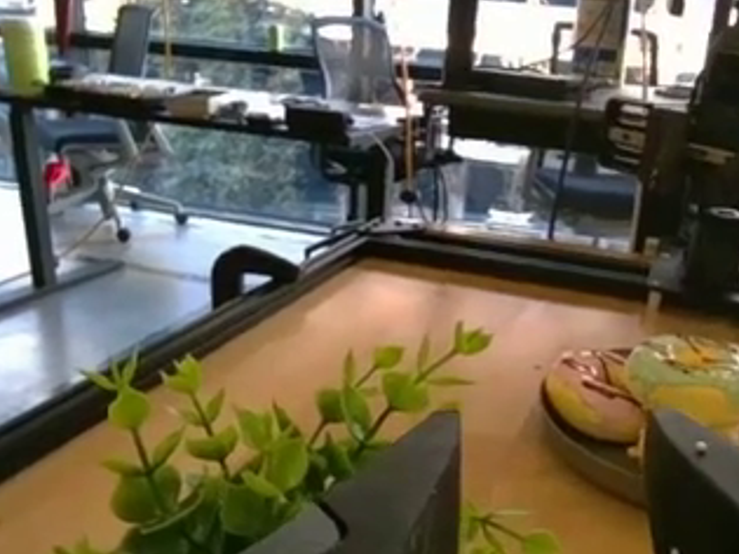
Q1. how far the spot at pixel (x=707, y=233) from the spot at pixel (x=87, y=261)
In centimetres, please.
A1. About 338.2 cm

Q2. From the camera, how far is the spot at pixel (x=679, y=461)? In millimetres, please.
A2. About 84 mm

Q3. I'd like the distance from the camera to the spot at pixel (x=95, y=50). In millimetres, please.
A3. About 4299 mm

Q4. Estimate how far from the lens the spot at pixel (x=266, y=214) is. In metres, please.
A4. About 4.130 m

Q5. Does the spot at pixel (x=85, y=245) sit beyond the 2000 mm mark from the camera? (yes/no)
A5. Yes

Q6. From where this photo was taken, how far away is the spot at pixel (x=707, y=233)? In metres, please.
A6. About 0.689 m

